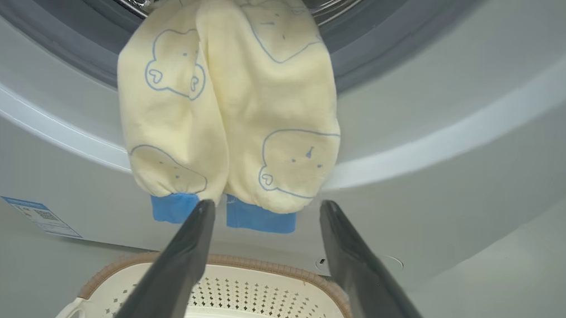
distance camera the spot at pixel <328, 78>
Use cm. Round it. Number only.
17
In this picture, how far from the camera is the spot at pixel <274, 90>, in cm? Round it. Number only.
18
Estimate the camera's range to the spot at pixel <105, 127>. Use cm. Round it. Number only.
22
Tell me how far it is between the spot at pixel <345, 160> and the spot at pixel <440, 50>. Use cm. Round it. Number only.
10
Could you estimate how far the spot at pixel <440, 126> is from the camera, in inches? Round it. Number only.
8
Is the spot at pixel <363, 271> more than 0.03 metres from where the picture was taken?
Yes.
